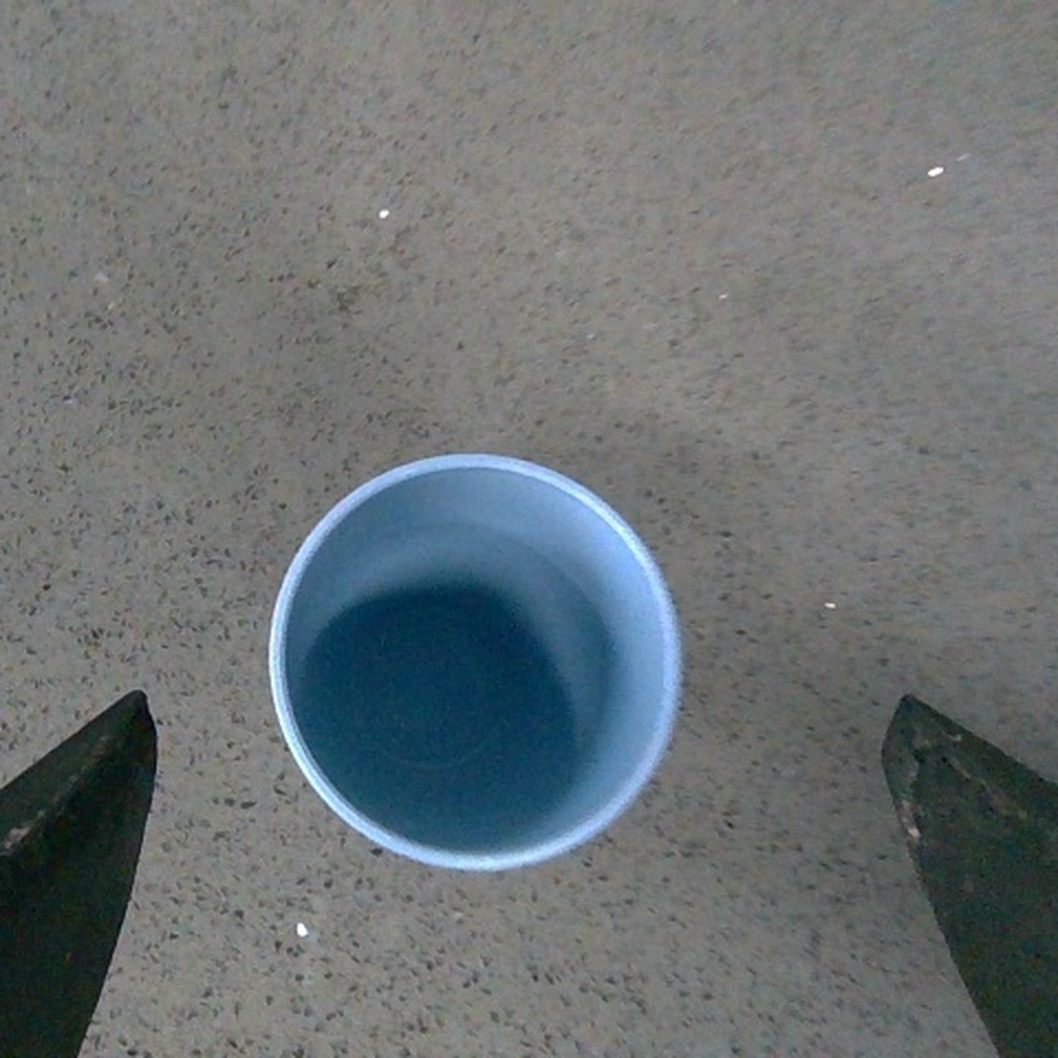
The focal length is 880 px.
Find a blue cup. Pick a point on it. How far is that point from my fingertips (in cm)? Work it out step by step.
Where the fingertips would meet: at (510, 727), depth ≈ 10.2 cm
Blue cup: at (474, 640), depth ≈ 26.9 cm
Ahead = object depth − fingertip depth = 26.9 − 10.2 = 16.7 cm
Right of the fingertips ≈ 0.4 cm
Down from the fingertips ≈ 0.9 cm
Straight-line distance = √(ahead² + right² + down²) = √(16.7² + 0.4² + 0.9²) = 16.7 cm
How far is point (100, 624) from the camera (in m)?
0.26
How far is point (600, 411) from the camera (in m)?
0.30
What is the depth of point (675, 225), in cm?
32.1
